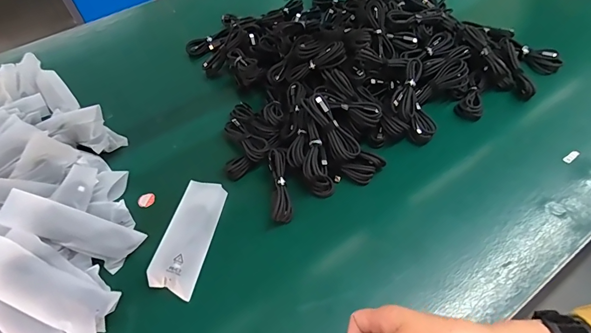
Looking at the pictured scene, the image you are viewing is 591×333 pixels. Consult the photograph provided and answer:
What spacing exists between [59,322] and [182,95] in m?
0.430

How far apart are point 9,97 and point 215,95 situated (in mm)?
367

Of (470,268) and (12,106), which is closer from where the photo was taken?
(470,268)

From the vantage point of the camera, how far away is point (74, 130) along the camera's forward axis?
571mm

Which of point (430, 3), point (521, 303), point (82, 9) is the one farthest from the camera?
point (82, 9)

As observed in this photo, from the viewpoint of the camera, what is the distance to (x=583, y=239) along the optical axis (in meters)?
0.443

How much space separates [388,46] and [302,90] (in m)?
0.172

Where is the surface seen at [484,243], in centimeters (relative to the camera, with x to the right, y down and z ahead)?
(24.2, 9.8, 45.2)

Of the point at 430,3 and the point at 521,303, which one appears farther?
the point at 430,3

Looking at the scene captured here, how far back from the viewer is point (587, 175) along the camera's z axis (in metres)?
0.503

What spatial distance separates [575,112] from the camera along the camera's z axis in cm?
57.1

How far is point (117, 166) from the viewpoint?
56.7 cm

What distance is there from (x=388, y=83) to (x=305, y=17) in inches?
11.04

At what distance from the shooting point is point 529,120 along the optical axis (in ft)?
1.837

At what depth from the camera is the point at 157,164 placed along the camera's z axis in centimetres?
56.8

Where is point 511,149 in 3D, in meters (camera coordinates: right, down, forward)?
(0.332, -0.025, 0.545)

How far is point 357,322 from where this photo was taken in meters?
0.346

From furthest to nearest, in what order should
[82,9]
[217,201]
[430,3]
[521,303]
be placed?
[82,9]
[430,3]
[217,201]
[521,303]

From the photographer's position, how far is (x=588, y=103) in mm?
595

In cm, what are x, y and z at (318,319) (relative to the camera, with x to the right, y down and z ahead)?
(2.6, 17.4, 40.4)

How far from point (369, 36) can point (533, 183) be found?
1.051 ft

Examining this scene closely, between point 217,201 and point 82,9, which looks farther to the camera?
point 82,9

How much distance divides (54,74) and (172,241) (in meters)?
0.483
